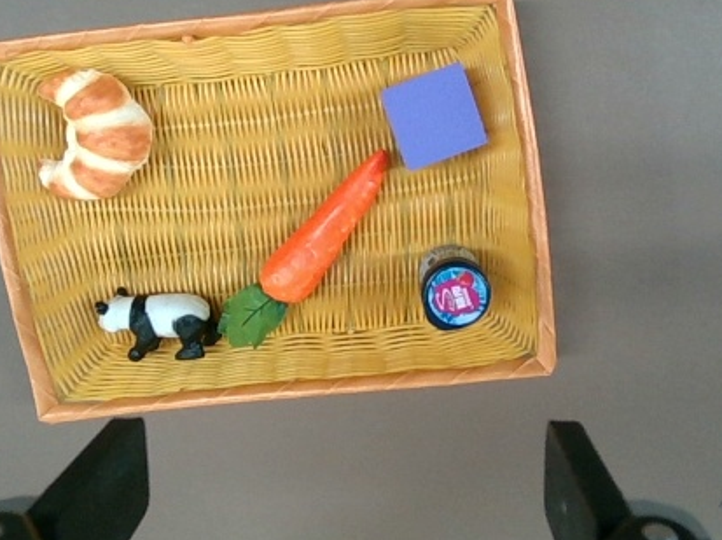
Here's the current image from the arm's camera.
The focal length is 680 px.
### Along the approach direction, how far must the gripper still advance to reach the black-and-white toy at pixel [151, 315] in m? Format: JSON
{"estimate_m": 0.361}

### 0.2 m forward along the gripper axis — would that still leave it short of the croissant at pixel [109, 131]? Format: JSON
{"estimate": true}

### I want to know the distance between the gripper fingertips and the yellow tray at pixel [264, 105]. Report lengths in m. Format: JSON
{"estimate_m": 0.410}

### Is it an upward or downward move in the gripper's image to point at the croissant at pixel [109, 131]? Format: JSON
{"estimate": "up"}

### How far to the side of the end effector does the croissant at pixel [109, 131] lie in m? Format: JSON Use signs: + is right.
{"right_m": -0.194}

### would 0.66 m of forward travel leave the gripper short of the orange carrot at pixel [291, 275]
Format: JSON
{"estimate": false}

